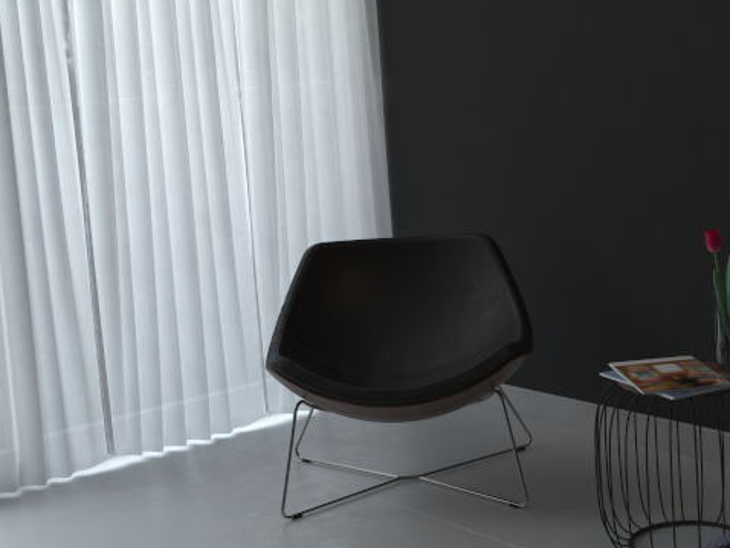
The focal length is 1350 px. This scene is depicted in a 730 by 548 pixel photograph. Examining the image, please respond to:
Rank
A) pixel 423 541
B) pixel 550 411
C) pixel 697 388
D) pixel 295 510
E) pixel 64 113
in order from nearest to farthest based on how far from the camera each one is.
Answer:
1. pixel 697 388
2. pixel 423 541
3. pixel 295 510
4. pixel 64 113
5. pixel 550 411

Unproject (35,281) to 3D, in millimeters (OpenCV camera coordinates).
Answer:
(-1025, 22, 4237)

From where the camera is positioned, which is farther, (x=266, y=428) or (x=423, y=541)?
(x=266, y=428)

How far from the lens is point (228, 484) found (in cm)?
417

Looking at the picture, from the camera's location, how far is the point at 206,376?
15.1ft

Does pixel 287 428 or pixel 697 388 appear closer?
pixel 697 388

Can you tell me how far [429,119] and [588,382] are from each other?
1113mm

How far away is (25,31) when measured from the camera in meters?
4.14

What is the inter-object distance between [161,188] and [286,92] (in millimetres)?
603

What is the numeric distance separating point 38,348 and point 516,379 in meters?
1.60

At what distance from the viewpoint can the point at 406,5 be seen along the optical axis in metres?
4.80

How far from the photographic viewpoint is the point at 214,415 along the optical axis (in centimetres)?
468

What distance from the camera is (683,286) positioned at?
401 centimetres

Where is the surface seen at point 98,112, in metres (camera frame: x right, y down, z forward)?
(-0.84, -0.51, 4.27)

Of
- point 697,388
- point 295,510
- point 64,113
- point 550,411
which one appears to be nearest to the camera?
point 697,388

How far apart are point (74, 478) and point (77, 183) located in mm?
940

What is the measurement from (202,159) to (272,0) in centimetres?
62

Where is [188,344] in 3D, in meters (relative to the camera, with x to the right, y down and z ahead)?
(-0.60, 0.24, 4.59)

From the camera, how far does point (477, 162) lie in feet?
15.2

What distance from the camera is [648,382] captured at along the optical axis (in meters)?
3.24

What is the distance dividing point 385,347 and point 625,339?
75 cm

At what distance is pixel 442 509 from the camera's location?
3.80 metres
